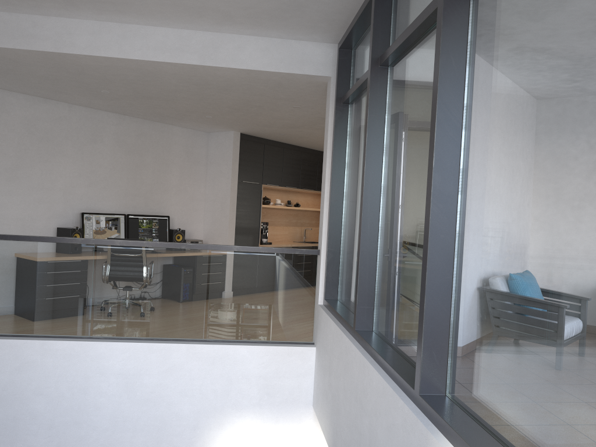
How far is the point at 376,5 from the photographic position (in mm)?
3462

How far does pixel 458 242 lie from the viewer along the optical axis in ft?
7.36

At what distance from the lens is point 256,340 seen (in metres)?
4.82

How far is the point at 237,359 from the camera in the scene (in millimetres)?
4700

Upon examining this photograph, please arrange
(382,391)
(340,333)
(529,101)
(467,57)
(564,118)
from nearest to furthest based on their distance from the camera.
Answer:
(564,118), (529,101), (467,57), (382,391), (340,333)

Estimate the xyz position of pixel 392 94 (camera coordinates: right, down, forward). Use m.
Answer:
(0.62, -0.84, 3.36)

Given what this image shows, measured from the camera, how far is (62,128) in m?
6.71

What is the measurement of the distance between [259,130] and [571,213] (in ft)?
22.5

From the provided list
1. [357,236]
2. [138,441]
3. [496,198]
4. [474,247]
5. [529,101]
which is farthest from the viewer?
[138,441]

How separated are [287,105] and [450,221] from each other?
414 cm

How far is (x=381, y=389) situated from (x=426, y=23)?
192 centimetres

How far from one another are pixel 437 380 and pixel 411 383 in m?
0.17

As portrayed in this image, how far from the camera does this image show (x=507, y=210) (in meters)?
1.86

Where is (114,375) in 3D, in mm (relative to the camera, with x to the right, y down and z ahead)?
(-1623, 1344, 4577)

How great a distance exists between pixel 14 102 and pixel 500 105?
239 inches

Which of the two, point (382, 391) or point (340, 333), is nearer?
point (382, 391)

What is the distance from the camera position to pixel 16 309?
4562 mm

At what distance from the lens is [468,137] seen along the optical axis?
7.24ft

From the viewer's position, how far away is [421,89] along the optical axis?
9.24ft

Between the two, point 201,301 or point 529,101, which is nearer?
point 529,101

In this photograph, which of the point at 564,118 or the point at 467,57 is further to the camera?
the point at 467,57

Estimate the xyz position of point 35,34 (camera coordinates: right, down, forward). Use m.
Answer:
(-2.25, -1.62, 4.43)

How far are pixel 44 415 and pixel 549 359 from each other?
4375 millimetres
